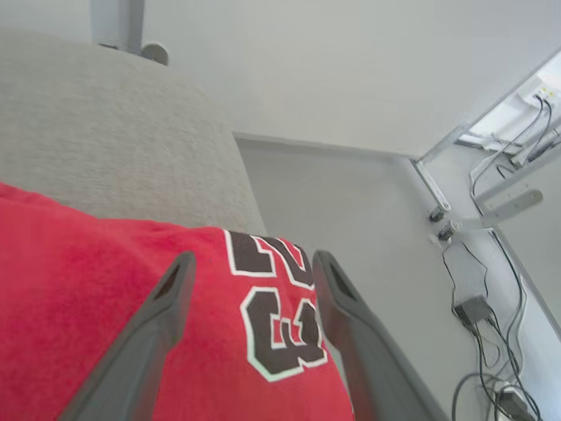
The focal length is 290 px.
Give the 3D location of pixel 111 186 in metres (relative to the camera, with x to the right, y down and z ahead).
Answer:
(-0.122, -0.017, 0.196)

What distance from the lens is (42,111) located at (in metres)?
0.20

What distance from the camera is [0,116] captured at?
0.18 metres

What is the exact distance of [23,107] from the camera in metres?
0.20

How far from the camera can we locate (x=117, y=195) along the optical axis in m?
0.20

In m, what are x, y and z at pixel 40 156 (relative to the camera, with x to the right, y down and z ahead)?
(-0.168, -0.038, 0.180)

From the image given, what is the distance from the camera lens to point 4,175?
161 millimetres

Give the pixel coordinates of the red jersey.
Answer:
(19,281)

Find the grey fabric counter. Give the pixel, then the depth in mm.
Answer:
(48, 117), 200 mm

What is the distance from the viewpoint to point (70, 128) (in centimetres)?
20.5

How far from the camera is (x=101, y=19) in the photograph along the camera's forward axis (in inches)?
14.38

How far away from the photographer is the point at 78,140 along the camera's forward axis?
203mm
